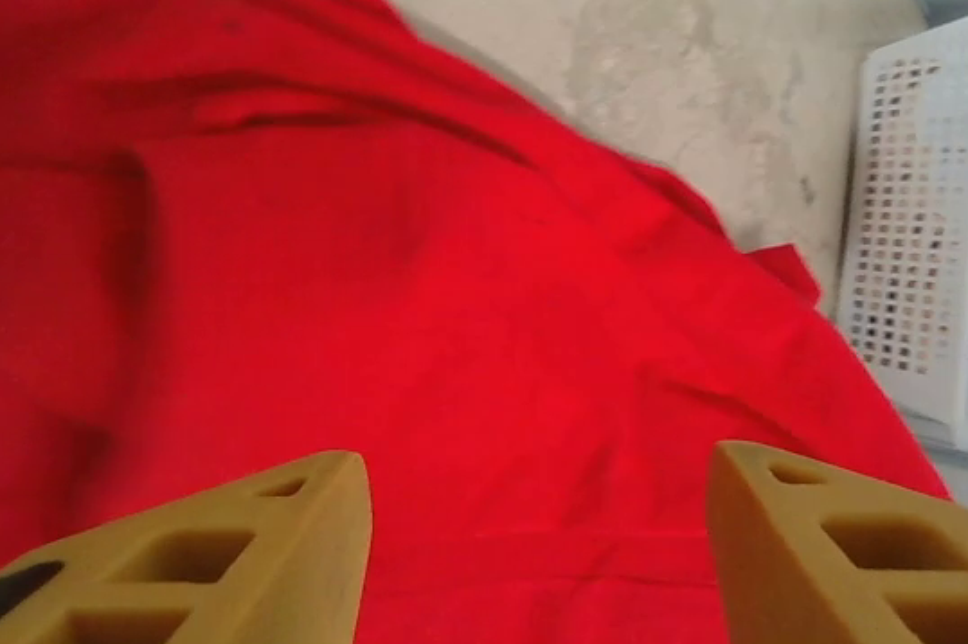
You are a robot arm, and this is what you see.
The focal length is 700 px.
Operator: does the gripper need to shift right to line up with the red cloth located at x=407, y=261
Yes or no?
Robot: No.
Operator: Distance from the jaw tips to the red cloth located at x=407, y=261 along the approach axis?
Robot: Around 12.6 centimetres.
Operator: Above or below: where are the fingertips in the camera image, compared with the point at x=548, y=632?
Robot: Above.
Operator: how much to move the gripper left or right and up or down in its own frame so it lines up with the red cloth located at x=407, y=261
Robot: Left 3.9 centimetres, down 3.8 centimetres.
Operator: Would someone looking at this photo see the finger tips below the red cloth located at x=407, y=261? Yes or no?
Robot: Yes.
